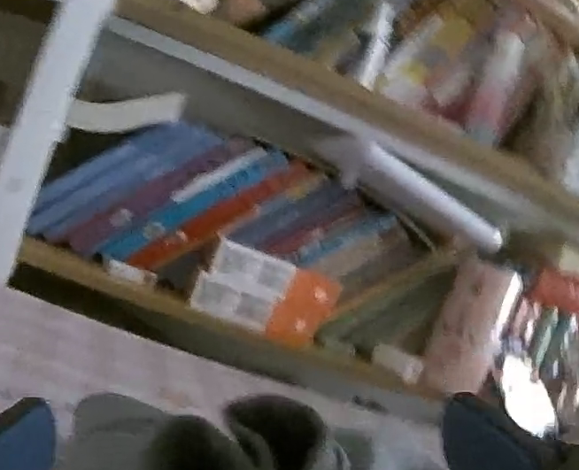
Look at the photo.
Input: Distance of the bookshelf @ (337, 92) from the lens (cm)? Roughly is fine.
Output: 72
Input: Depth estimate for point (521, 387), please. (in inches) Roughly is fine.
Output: 33
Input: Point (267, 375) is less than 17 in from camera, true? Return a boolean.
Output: False
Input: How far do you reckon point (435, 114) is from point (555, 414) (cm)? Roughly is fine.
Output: 42
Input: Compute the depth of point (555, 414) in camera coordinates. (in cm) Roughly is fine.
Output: 81
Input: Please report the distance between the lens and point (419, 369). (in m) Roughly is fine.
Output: 0.79
